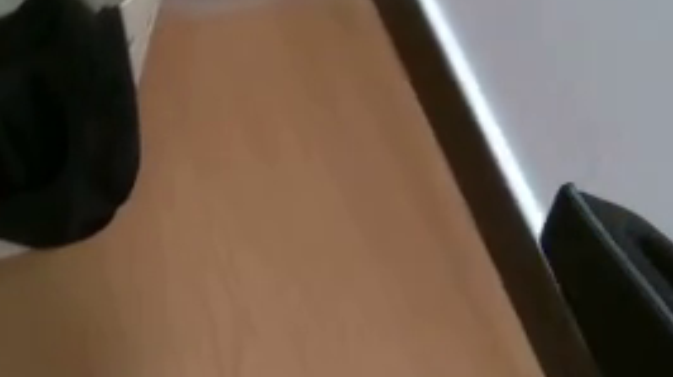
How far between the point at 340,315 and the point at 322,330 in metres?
0.026

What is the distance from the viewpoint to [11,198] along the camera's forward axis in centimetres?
54.3

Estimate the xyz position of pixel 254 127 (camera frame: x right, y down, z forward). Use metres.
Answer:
(-0.100, -0.070, 0.967)

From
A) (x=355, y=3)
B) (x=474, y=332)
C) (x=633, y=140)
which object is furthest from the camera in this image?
(x=355, y=3)

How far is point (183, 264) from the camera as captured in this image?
0.853 meters

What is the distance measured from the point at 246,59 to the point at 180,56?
0.265 feet

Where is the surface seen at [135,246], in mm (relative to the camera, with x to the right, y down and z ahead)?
(-216, 62, 852)

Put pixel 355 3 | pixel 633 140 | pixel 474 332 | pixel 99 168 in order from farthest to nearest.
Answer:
pixel 355 3
pixel 474 332
pixel 633 140
pixel 99 168

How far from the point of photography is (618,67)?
72.8 centimetres

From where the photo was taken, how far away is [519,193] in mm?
869

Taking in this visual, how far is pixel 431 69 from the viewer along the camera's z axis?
0.995 metres

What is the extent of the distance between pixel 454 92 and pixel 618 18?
0.256 m

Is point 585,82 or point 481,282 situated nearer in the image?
point 585,82

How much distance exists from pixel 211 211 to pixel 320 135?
0.551 feet

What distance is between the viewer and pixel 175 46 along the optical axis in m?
1.006

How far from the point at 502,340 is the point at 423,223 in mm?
152

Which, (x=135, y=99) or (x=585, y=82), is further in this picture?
(x=585, y=82)

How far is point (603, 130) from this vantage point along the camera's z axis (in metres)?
0.755

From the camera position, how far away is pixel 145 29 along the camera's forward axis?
0.617m

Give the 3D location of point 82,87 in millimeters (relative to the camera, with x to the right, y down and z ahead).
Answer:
(-172, -69, 540)

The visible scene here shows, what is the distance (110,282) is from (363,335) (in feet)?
0.882

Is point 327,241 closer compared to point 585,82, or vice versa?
point 585,82

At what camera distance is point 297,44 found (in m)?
1.047
